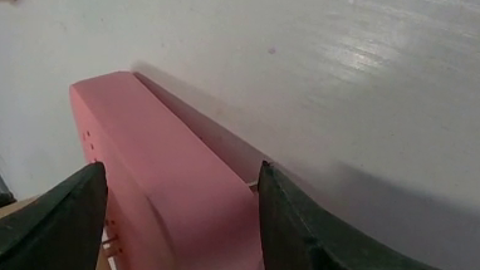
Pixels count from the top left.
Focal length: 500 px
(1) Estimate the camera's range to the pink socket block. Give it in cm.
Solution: Approx. 15.6 centimeters
